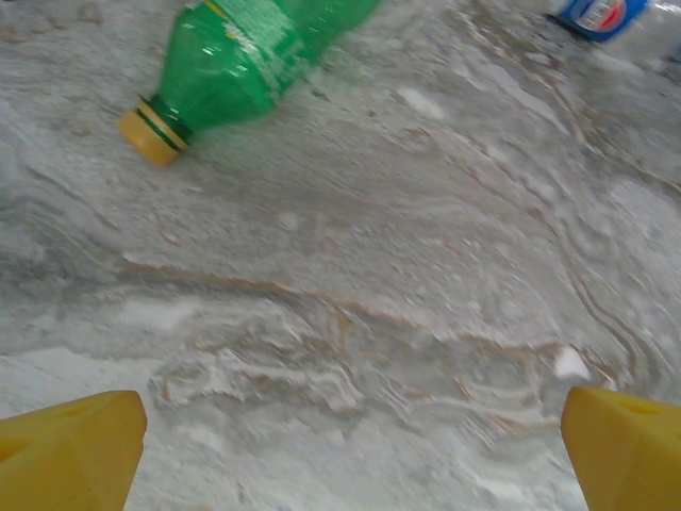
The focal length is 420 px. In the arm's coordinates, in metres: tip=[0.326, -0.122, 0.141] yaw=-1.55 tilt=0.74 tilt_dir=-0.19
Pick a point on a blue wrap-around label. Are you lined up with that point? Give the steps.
Blue wrap-around label: pixel (599, 20)
Where the gripper would land if lowered vertically: (306, 391)
Offset right in the picture ≈ 0.180 m
Offset up in the picture ≈ 0.225 m
Picture right, in the arm's axes = (cos(yaw), sin(yaw)) = (cos(-1.55), sin(-1.55)) = (0.021, -1.000)
Picture up, in the arm's axes = (-sin(yaw), cos(yaw)) = (1.000, 0.021)
Move = offset right * picture right + offset up * picture up = 0.180 * (0.021, -1.000) + 0.225 * (1.000, 0.021) = (0.229, -0.175) m
New position = tip + move = (0.326, -0.122) + (0.229, -0.175) = (0.555, -0.297) m
Distance to move = sqrt(0.229^2 + (-0.175)^2) = 0.288 m
Lined up (within 0.02 m)? 0.288 >= 0.02, so no
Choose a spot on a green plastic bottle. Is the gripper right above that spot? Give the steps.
Green plastic bottle: pixel (237, 52)
Where the gripper would land if lowered vertically: (306, 391)
Offset right in the picture ≈ -0.039 m
Offset up in the picture ≈ 0.149 m
Picture right, in the arm's axes = (cos(yaw), sin(yaw)) = (cos(-1.55), sin(-1.55)) = (0.021, -1.000)
Picture up, in the arm's axes = (-sin(yaw), cos(yaw)) = (1.000, 0.021)
Move = offset right * picture right + offset up * picture up = -0.039 * (0.021, -1.000) + 0.149 * (1.000, 0.021) = (0.148, 0.042) m
New position = tip + move = (0.326, -0.122) + (0.148, 0.042) = (0.474, -0.080) m
Distance to move = sqrt(0.148^2 + 0.042^2) = 0.154 m
Lined up (within 0.02 m)? 0.154 >= 0.02, so no
